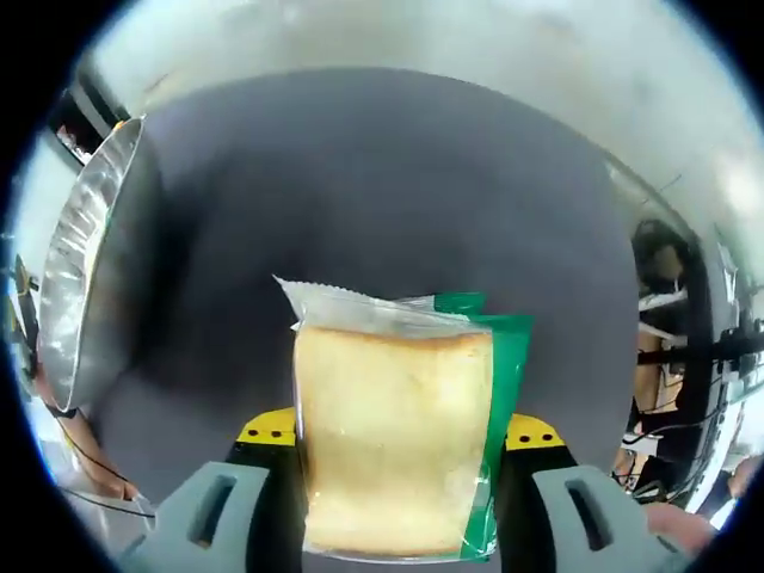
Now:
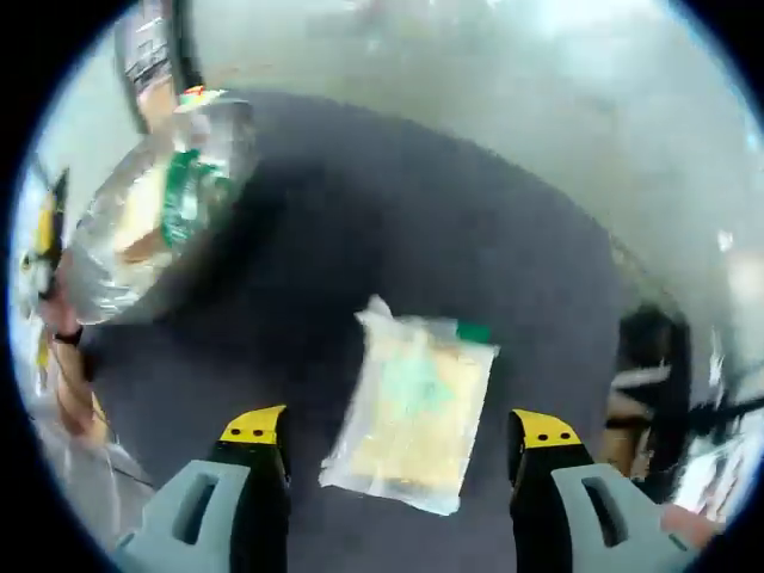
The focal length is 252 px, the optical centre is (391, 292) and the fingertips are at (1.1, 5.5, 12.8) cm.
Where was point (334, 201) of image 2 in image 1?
[258, 188]
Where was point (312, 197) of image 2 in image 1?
[233, 192]
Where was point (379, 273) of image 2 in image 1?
[320, 257]
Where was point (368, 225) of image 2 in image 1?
[301, 204]
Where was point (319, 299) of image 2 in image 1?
[255, 304]
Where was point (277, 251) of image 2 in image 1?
[204, 262]
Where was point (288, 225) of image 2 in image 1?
[212, 229]
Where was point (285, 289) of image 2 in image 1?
[219, 302]
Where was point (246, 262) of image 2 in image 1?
[177, 283]
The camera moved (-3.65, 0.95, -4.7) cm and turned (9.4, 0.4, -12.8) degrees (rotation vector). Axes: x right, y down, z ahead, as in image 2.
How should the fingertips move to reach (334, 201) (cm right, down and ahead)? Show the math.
Same point in image 1: (258, 188)
Lens distortion: too large to triangulate
Depth by eye: about 24.3 cm
Right of the camera: about -5.9 cm
Down from the camera: about -9.4 cm
Offset = (right, down, depth) - fingertips = (-5.9, -9.4, 24.3) - (1.1, 5.5, 12.8) = (-7.0, -14.9, 11.5) cm
Between the fingers? no
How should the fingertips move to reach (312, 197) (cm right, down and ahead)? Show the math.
Same point in image 1: (233, 192)
Lens distortion: too large to triangulate
Depth by eye: about 24.0 cm
Right of the camera: about -8.3 cm
Down from the camera: about -9.9 cm
Offset = (right, down, depth) - fingertips = (-8.3, -9.9, 24.0) - (1.1, 5.5, 12.8) = (-9.4, -15.4, 11.2) cm
Between the fingers? no
